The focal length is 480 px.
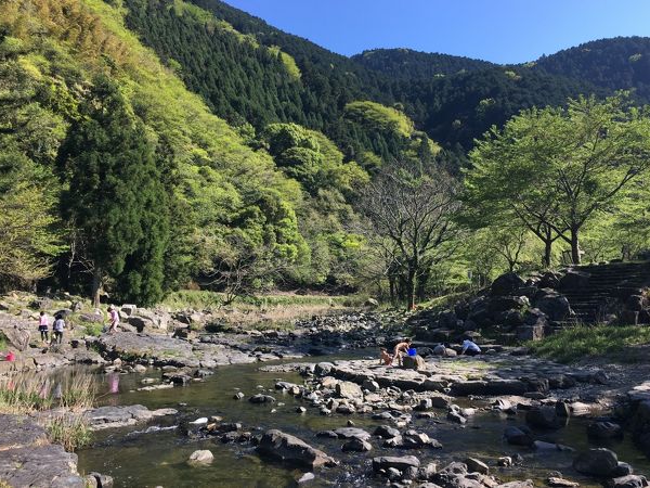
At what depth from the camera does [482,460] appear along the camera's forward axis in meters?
8.22

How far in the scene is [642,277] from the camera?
21970 mm

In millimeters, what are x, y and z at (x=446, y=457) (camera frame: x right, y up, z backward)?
(2131, -3725, -8395)

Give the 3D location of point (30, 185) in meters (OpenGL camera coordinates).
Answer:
(-18.35, 3.61, -29.51)

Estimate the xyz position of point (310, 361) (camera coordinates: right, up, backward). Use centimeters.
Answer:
(-63, -500, -2032)

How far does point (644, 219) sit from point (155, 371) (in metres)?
28.2

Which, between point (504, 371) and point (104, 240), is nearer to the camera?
point (504, 371)

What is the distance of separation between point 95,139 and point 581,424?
92.5 ft

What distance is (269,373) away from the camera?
17.3 m

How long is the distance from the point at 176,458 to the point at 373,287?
52.0 metres

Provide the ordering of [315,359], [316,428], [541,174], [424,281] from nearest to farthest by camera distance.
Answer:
[316,428], [315,359], [541,174], [424,281]

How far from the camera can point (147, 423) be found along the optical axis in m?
10.7

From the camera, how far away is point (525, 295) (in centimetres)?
2308

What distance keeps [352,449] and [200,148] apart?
217ft

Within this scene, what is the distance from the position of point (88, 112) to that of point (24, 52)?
15.1 meters

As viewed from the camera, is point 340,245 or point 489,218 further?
point 340,245

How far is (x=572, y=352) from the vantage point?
54.5ft

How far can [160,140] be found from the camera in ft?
189

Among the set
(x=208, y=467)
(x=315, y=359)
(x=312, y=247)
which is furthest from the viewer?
(x=312, y=247)

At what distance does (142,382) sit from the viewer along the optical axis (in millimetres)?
15228

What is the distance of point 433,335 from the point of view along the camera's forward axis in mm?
23887

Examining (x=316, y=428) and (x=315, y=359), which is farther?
(x=315, y=359)

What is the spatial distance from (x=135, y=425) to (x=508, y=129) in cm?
3132
